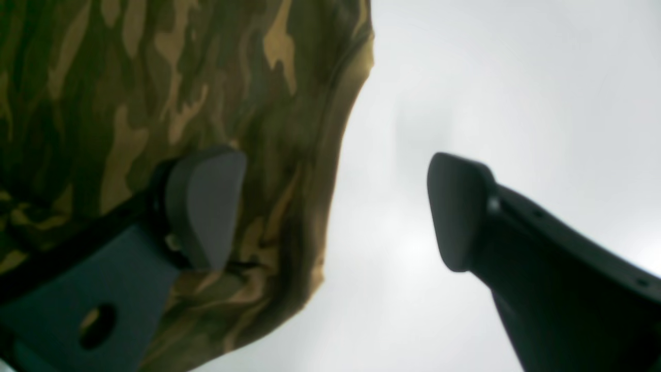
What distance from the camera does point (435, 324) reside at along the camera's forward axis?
0.25 meters

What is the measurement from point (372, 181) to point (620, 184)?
0.26 m

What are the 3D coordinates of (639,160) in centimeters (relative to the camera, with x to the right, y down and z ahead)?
(30.7, -2.6, 27.7)

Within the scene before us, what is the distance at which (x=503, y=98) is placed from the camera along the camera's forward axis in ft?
0.81

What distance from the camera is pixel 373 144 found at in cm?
22.8

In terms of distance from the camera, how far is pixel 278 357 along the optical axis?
22.2 centimetres

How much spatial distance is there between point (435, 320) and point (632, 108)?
11.09 inches

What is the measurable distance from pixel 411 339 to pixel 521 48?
0.894 feet

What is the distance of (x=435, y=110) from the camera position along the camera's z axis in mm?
236

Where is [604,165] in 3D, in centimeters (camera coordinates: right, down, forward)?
(26.5, -2.1, 27.0)

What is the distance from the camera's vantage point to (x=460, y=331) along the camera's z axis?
0.25 m

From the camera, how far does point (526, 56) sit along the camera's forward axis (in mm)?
248

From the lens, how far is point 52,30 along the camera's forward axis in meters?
0.16

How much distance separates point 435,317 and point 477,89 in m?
0.20

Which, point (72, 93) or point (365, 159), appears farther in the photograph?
point (365, 159)

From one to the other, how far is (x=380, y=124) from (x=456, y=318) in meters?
0.18

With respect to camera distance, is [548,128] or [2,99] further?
[548,128]

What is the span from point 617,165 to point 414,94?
22.2 centimetres

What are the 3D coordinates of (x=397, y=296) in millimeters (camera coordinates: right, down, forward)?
(57, 94, 240)

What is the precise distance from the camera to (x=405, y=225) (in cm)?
23.8

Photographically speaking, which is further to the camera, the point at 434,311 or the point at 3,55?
the point at 434,311
